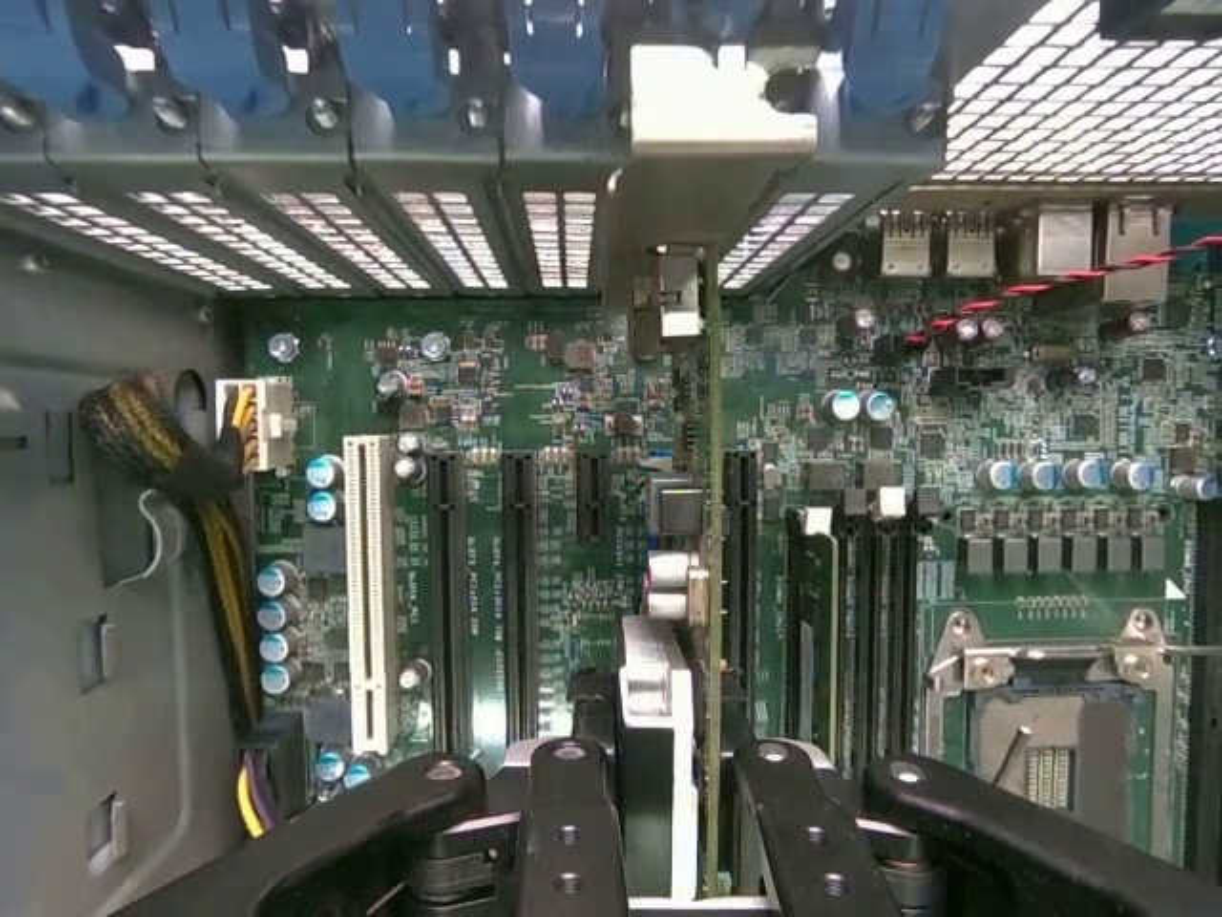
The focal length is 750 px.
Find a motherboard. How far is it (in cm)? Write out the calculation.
Position in the image: (951, 530)
Edges: (259, 555), (1193, 560)
Span in pixels = sqrt((1193 - 259)^2 + (560 - 555)^2) = 934 px
True span: about 27.4 cm
Distance = focal length * true span / span in pixels = 750 * 27.4 / 934 = 22.0 cm
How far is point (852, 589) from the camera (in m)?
0.217
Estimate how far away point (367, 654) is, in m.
0.201
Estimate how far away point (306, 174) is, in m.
0.107
